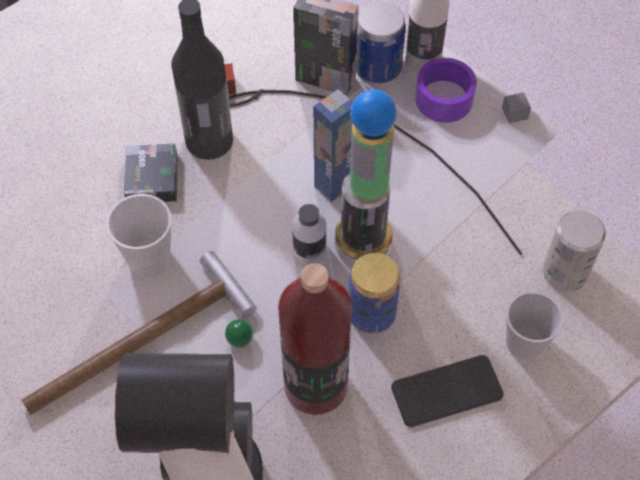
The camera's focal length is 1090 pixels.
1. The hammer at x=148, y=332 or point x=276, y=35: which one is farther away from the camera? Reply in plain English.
The farther one is point x=276, y=35.
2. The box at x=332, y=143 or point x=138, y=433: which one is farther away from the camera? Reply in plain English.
The farther one is the box at x=332, y=143.
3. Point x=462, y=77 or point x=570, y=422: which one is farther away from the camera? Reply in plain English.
The farther one is point x=462, y=77.
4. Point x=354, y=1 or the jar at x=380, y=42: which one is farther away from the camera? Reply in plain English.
The farther one is point x=354, y=1.
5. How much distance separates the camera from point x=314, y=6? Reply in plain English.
Roughly 1.63 meters.
